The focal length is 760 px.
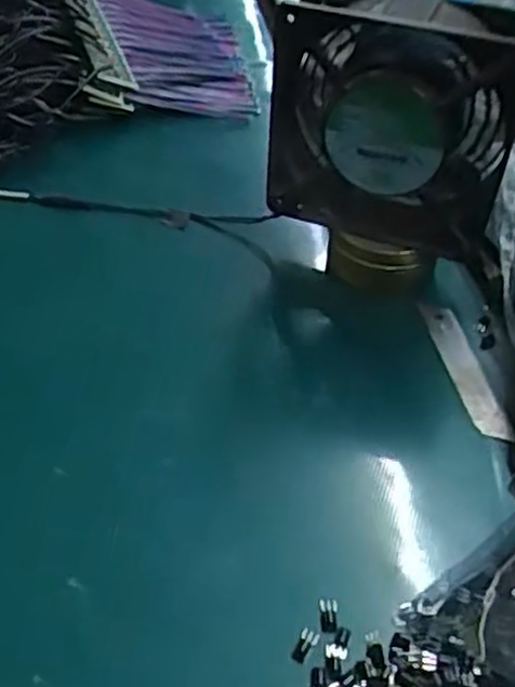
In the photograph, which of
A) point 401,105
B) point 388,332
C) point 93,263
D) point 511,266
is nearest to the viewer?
point 401,105

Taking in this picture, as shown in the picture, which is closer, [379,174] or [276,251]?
[379,174]

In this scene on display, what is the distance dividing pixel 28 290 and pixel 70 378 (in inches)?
3.09

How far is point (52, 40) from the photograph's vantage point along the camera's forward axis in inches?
20.83

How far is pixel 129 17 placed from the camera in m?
0.604

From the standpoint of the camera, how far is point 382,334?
1.496 ft

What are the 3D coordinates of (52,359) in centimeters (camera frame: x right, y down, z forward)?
(-15.6, 1.2, 56.9)

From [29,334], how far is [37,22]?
8.75 inches

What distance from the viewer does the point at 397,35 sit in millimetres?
343

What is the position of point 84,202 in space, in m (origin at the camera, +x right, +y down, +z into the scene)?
(-0.110, -0.090, 0.478)

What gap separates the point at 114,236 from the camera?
0.493 m

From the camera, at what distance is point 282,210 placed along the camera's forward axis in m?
0.431

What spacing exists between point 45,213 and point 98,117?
0.339 feet

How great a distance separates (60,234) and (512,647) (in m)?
0.361

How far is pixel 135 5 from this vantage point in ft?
2.044

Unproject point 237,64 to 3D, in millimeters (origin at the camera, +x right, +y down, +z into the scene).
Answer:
(-16, -222, 601)

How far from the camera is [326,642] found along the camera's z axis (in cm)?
29.5

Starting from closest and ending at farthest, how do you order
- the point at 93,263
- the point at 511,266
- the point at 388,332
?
the point at 511,266, the point at 388,332, the point at 93,263

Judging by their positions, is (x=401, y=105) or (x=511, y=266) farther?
(x=511, y=266)

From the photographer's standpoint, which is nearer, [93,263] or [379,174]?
[379,174]

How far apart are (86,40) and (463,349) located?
353 mm

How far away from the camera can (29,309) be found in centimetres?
55.2

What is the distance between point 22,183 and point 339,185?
0.216 meters
